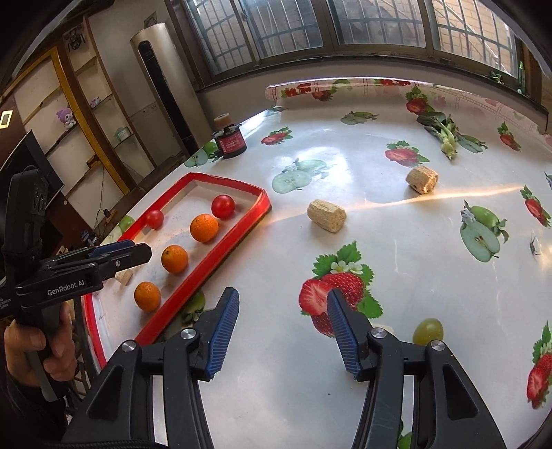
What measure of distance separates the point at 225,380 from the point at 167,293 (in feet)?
0.428

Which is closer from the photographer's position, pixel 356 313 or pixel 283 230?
pixel 356 313

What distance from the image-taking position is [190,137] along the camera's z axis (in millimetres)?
1707

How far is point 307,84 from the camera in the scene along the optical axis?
43.8cm

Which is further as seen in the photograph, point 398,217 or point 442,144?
point 442,144

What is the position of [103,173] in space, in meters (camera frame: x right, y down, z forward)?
(-1.699, -0.611, 1.428)

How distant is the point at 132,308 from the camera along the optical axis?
222 mm

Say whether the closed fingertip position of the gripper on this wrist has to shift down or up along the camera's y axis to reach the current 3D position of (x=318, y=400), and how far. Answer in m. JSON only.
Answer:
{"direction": "down", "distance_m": 0.086}

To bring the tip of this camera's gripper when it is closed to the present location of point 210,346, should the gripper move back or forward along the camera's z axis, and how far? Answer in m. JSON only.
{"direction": "back", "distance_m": 0.058}

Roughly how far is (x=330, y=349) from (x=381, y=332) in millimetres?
90

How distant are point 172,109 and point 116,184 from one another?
0.912 m

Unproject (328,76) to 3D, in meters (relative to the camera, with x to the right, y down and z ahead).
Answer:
(0.296, -1.018, 1.030)

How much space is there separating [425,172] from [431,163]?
91 millimetres

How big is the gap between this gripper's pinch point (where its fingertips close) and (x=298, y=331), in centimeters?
5.8

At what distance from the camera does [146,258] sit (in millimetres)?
170

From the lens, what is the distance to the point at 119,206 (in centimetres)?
157.6

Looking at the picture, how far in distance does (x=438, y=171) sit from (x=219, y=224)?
330 millimetres

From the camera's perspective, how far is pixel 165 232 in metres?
0.307

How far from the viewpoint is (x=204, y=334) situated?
0.077 metres

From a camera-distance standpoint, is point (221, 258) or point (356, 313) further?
point (221, 258)

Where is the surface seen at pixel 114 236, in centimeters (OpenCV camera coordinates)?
(-34.1, -0.4, 33.5)

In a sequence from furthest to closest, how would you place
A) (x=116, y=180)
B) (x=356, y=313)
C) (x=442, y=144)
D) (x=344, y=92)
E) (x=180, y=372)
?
(x=116, y=180) → (x=344, y=92) → (x=442, y=144) → (x=356, y=313) → (x=180, y=372)

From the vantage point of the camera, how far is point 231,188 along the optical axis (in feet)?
1.000

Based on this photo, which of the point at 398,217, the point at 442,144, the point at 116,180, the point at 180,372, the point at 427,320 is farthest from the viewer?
the point at 116,180

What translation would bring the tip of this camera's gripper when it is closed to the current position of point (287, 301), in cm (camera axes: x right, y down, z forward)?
(0.5, 2.1, 5.8)

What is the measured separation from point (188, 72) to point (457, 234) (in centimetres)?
229.9

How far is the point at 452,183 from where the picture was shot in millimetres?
220
